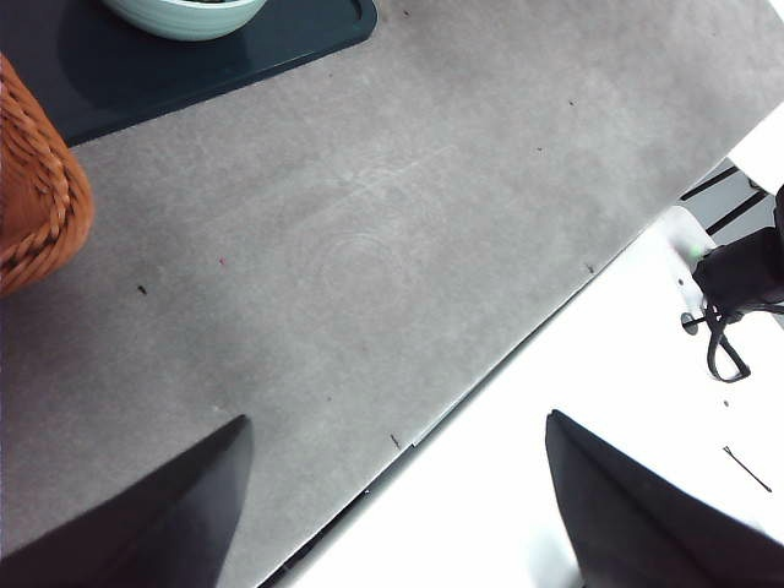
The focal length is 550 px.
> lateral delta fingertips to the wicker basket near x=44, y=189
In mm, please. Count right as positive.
-144
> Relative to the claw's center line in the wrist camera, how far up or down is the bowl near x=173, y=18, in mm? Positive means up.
105
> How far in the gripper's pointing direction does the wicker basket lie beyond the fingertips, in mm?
120
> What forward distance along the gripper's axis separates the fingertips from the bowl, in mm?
234
